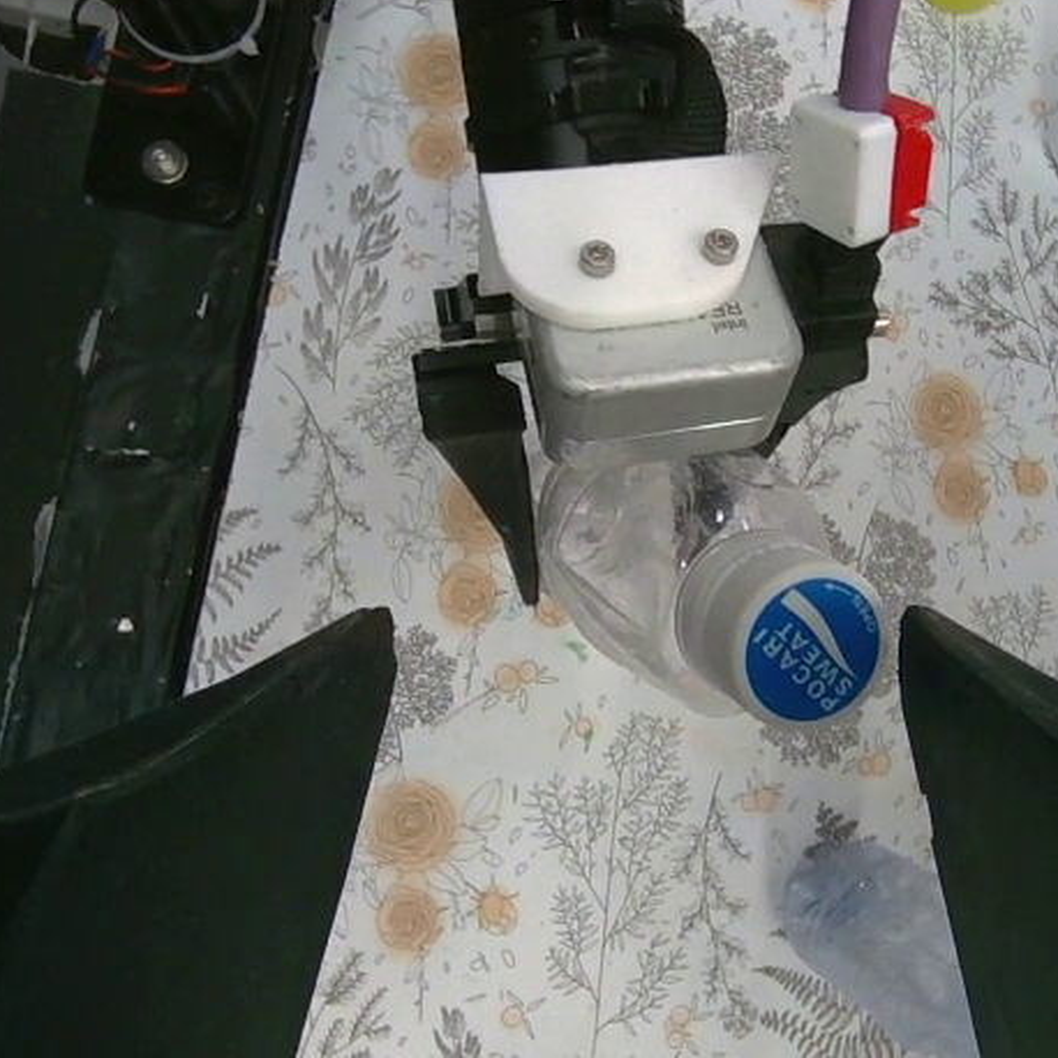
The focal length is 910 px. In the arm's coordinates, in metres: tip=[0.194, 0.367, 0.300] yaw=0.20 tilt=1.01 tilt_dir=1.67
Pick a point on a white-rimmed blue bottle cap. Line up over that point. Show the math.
White-rimmed blue bottle cap: at (781, 631)
Spot straight below the gripper: (619, 631)
Offset right in the image ≈ 0.020 m
Offset up in the image ≈ 0.000 m
Image right, in the arm's axes = (cos(yaw), sin(yaw)) = (cos(0.20), sin(0.20)) = (0.980, 0.199)
Image up, in the arm's axes = (-sin(yaw), cos(yaw)) = (-0.199, 0.980)
Move = offset right * image right + offset up * image up = 0.020 * (0.980, 0.199) + 0.000 * (-0.199, 0.980) = (0.020, 0.004) m
Goal = tip + move = (0.194, 0.367) + (0.020, 0.004) = (0.214, 0.371) m
Distance to move = sqrt(0.020^2 + 0.004^2) = 0.02040 m
Lined up to begin with (within 0.02 m)? 0.02040 >= 0.02, so no
